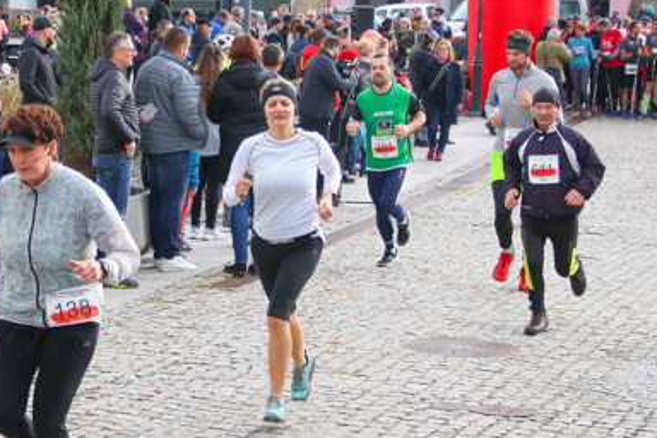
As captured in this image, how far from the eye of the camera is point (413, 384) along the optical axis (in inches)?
352

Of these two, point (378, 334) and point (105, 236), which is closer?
point (105, 236)

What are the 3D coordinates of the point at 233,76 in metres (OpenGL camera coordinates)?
(-0.82, 1.23, -12.66)

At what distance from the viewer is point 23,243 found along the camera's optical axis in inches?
234

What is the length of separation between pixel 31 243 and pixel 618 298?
690 cm

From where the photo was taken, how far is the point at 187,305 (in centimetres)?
1120

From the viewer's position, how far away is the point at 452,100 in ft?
70.2

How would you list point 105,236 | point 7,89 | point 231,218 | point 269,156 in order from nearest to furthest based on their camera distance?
1. point 105,236
2. point 269,156
3. point 7,89
4. point 231,218

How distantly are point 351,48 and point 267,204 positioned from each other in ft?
34.5

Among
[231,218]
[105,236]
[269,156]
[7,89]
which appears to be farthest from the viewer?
[231,218]

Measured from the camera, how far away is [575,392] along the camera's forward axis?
884 centimetres

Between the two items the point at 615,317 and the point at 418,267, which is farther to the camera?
the point at 418,267

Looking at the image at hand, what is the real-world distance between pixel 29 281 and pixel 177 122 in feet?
20.5

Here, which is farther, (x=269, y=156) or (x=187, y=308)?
(x=187, y=308)

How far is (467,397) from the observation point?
8.63 metres

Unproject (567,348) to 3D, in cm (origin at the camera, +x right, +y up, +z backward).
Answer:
(159, -86, -1005)

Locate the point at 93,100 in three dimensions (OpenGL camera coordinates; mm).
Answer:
(-1860, 942, -11558)

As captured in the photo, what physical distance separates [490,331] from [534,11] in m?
15.6

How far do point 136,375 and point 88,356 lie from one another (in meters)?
3.00

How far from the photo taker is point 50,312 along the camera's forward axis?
5871 mm

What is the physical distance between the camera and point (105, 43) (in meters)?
11.8

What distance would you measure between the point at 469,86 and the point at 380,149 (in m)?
15.8

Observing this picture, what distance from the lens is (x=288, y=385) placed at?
8781 mm
